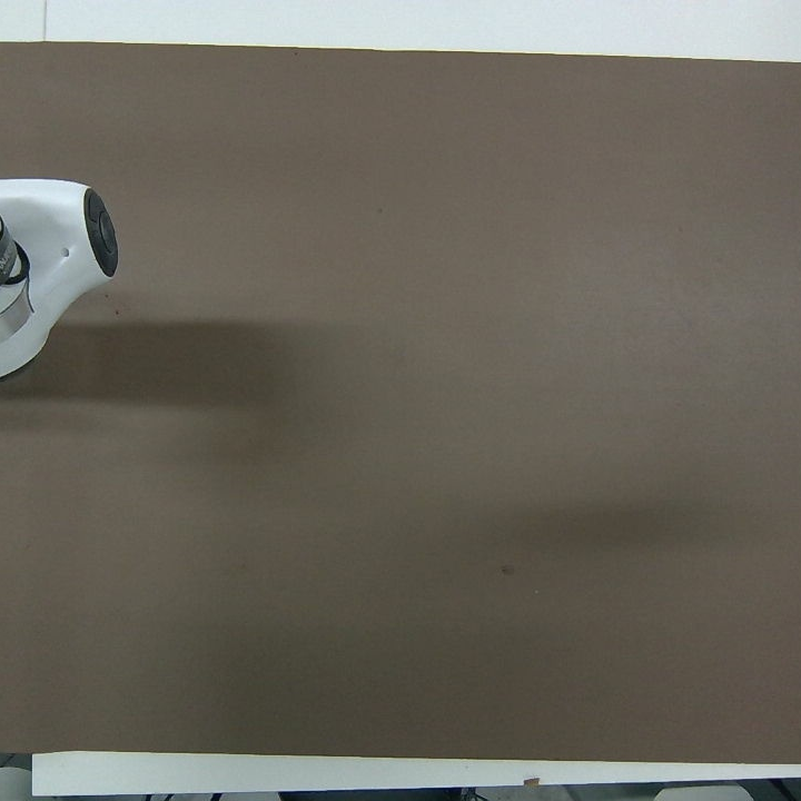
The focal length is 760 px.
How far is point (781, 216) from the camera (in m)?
0.877
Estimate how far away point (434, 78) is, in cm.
88.1
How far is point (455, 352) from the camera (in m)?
0.854
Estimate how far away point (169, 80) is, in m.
0.880
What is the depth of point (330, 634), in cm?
83.3
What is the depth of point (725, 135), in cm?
88.1
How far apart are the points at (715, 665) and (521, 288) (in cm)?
46.6
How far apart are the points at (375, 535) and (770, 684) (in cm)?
45.8
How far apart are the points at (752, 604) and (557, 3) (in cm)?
72.3
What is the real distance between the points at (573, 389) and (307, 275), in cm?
32.8
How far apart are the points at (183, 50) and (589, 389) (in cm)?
61.1
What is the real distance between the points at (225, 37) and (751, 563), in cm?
84.9
